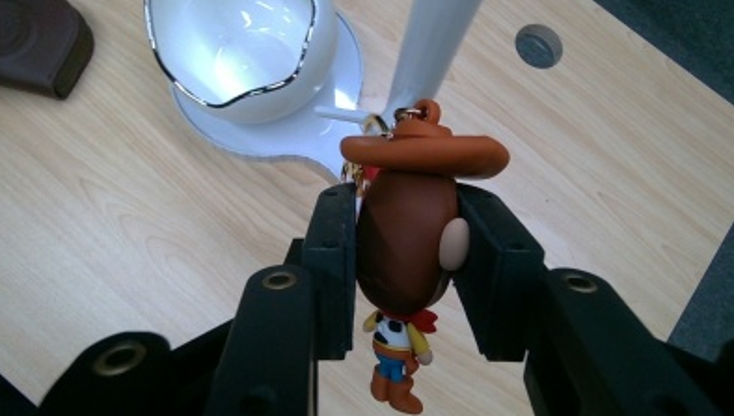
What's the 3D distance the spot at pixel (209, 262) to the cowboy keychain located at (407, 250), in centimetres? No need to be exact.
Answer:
About 28 centimetres.
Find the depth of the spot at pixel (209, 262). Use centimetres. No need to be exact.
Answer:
About 33 centimetres.
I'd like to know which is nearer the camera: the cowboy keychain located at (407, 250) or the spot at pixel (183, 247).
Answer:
The cowboy keychain located at (407, 250).
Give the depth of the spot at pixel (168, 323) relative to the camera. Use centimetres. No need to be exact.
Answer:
About 32 centimetres.
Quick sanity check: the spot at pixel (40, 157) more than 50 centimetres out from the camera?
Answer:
No.
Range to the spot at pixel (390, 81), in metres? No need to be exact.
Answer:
About 0.38 metres.
